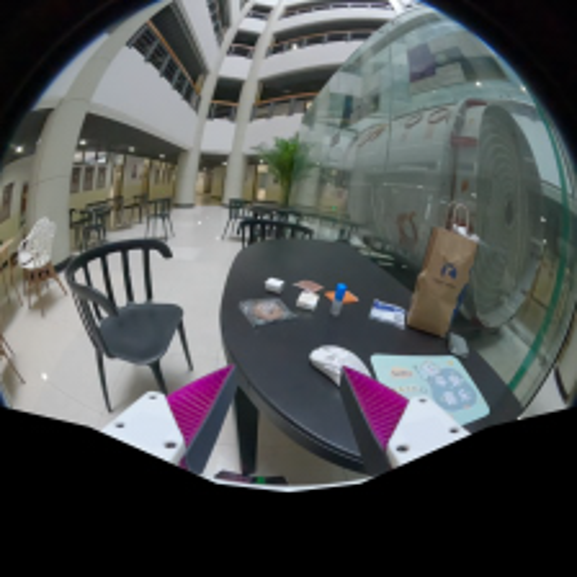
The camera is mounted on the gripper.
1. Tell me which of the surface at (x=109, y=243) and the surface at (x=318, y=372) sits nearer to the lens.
The surface at (x=318, y=372)
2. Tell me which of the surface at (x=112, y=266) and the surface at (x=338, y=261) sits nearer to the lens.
The surface at (x=338, y=261)
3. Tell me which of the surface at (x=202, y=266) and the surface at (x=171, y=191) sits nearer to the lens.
The surface at (x=202, y=266)
